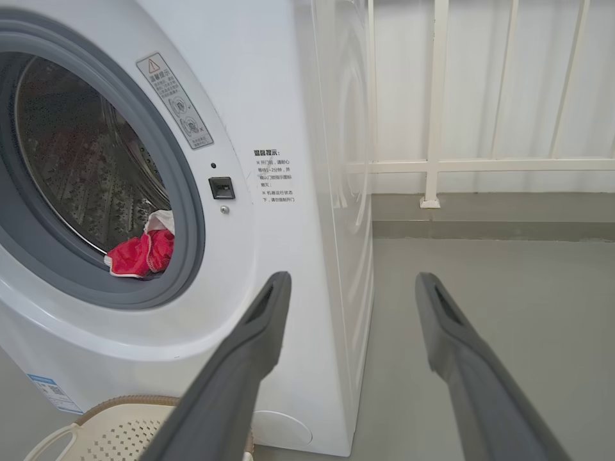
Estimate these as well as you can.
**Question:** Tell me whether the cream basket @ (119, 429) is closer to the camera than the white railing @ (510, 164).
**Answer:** Yes.

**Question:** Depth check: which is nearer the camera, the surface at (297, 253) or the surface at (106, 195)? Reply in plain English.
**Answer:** Going with the surface at (297, 253).

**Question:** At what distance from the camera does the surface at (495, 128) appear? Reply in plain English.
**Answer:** The surface at (495, 128) sits about 1088 millimeters away.

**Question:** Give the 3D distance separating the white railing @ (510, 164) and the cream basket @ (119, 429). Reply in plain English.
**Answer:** Around 1332 millimeters, point to point.

